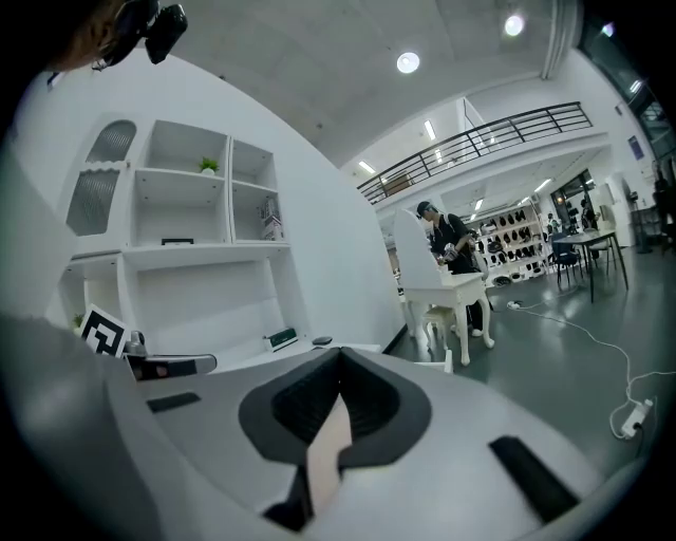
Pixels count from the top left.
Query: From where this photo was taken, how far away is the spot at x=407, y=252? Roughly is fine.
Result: It's roughly 167 cm from the lens.
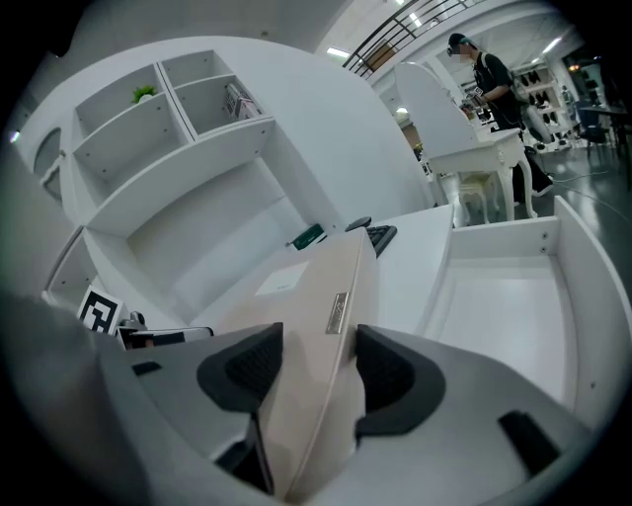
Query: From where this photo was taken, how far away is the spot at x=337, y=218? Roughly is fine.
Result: It's roughly 57 cm from the lens.
